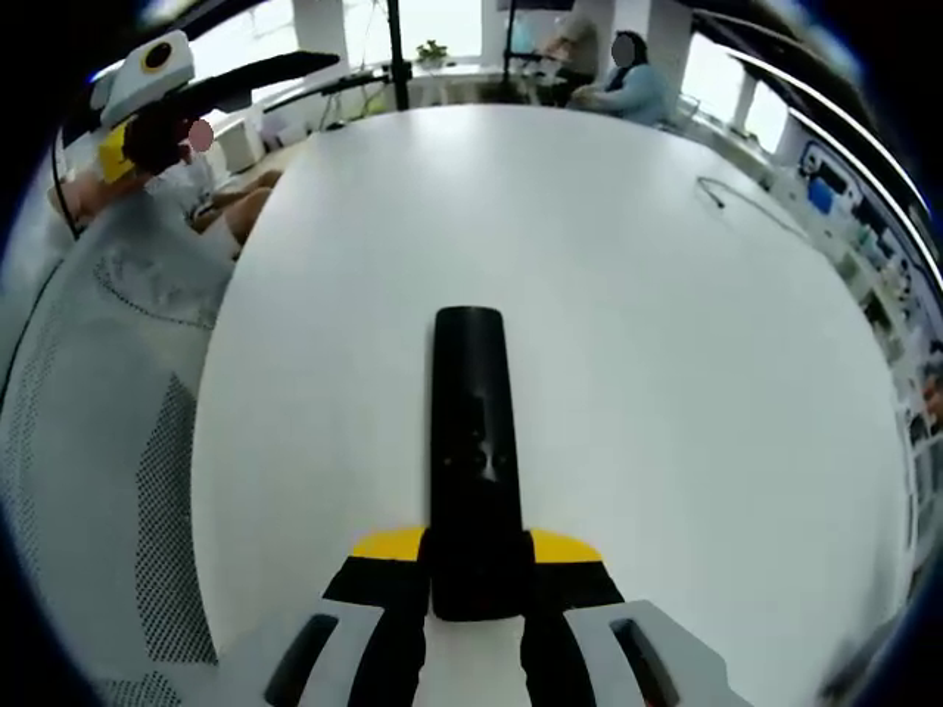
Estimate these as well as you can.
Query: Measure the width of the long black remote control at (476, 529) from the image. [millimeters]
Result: about 34 mm
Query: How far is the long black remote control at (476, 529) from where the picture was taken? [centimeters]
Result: about 10.4 cm
